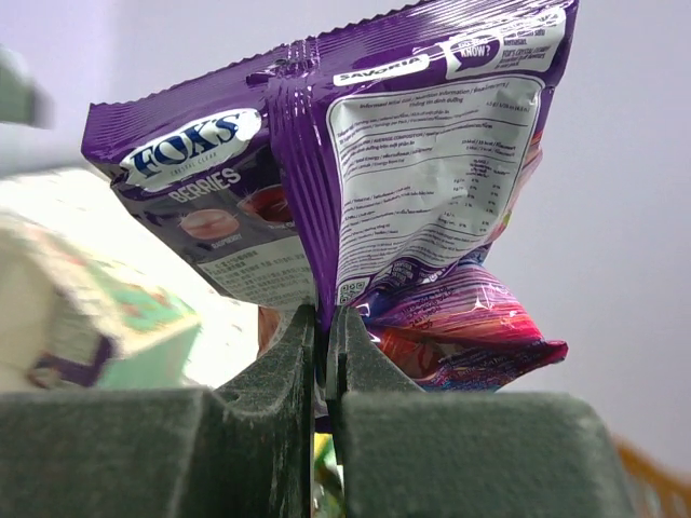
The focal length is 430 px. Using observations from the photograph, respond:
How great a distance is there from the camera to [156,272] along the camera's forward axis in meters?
0.635

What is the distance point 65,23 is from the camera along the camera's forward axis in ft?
2.124

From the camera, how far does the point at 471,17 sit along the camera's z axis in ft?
0.348

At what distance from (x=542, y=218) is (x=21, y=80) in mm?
573

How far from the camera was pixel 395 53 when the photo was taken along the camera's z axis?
10.4cm

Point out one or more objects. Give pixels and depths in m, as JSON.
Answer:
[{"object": "purple packet", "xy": [355, 162], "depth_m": 0.106}]

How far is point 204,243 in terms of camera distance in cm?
12.4

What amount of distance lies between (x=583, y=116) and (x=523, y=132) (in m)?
0.499

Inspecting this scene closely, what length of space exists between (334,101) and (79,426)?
82 mm

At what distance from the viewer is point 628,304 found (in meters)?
0.584

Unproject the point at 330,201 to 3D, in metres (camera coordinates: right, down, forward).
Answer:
(-0.004, -0.015, 0.106)

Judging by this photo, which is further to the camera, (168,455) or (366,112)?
(366,112)

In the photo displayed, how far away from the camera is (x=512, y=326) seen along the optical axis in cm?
13.9

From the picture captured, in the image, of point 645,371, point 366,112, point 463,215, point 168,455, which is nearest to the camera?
point 168,455

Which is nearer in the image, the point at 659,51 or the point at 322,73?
the point at 322,73

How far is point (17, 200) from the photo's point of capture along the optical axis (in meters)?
0.633

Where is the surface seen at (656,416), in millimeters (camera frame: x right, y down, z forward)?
(460, 230, 624)

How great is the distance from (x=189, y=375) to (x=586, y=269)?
543mm
